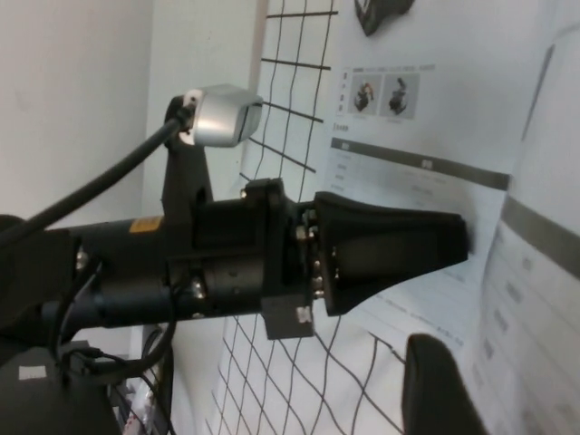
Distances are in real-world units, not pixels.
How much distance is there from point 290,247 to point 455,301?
0.09m

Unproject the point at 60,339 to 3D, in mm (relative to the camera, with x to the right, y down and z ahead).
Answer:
(-114, 55, 277)

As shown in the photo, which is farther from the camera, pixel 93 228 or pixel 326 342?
pixel 326 342

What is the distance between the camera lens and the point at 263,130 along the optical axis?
0.55 meters

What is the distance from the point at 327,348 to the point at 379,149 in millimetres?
157

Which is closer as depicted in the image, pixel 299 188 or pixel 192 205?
pixel 192 205

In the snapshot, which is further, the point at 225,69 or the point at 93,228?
the point at 225,69

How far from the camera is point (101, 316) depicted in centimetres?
27.5

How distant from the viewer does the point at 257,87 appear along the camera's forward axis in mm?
573

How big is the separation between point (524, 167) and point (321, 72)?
9.37 inches

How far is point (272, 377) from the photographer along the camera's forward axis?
0.51 metres

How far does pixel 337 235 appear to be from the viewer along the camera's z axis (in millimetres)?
268

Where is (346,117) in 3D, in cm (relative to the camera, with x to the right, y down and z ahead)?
(4.3, -8.2, 40.1)

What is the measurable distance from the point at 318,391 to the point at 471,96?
0.831 feet

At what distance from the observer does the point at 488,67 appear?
271 mm

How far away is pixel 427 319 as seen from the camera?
0.30m

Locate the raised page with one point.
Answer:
[544,271]

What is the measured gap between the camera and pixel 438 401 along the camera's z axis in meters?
0.09
